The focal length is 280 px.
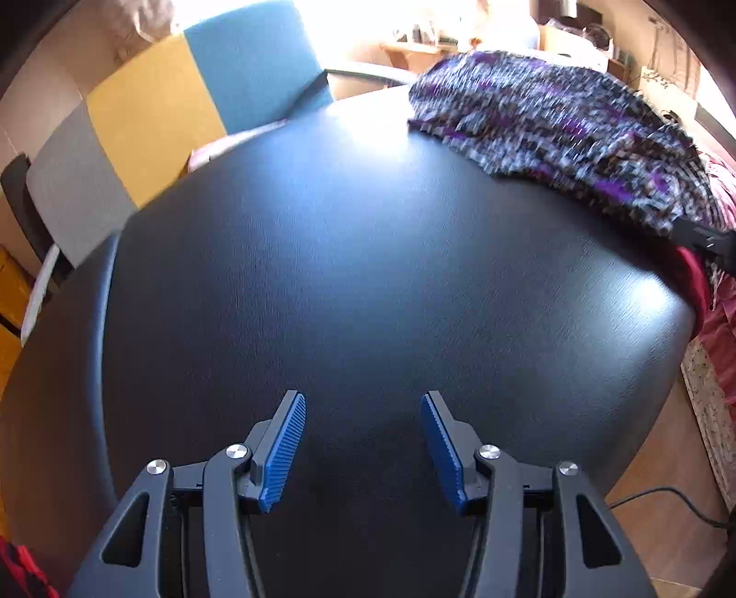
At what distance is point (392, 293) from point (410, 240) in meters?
0.052

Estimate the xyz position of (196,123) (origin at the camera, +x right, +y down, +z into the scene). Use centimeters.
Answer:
(-52.3, -59.7, 61.1)

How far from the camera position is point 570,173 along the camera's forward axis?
0.749 ft

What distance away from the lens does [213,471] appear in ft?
0.209

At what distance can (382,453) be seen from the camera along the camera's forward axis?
0.142 metres

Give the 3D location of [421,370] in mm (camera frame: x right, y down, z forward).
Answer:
(34, 32, 164)

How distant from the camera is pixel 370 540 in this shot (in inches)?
4.62

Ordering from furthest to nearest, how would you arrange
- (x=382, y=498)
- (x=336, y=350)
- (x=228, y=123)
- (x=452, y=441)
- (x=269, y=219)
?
(x=228, y=123) → (x=269, y=219) → (x=336, y=350) → (x=382, y=498) → (x=452, y=441)

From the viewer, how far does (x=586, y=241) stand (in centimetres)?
19.6

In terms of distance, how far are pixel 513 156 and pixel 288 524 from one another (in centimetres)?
39.6

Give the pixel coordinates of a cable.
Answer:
[669, 489]

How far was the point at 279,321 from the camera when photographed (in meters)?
0.193

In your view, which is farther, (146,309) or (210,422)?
(146,309)

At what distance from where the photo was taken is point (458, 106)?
0.974 ft

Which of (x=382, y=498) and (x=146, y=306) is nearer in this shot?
(x=382, y=498)

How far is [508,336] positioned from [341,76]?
0.909 meters

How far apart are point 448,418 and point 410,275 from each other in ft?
0.399

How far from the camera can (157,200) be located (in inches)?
13.57
